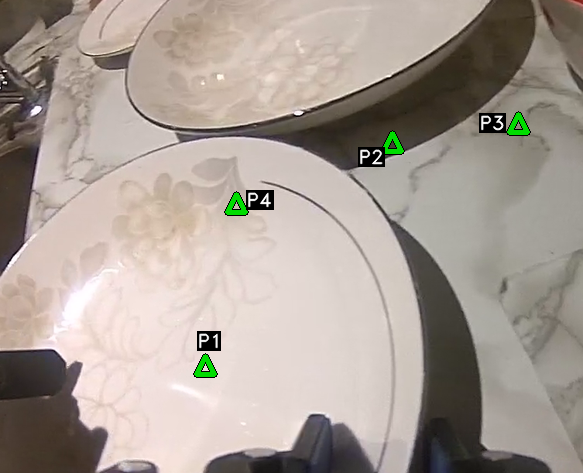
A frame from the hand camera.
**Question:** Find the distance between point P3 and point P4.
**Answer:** 12.1 centimeters

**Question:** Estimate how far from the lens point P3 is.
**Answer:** 22.8 centimeters

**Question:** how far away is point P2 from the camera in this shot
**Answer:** 24.7 centimeters

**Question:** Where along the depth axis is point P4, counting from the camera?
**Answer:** 22.7 centimeters

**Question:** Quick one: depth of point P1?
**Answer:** 21.1 centimeters

